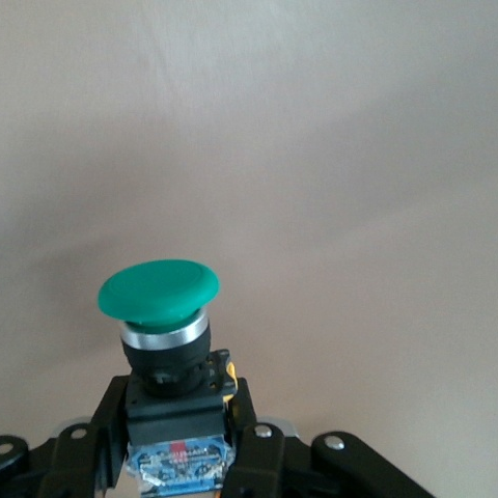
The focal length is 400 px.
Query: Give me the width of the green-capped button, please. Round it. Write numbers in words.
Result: four centimetres
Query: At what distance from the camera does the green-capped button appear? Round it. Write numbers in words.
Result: thirteen centimetres
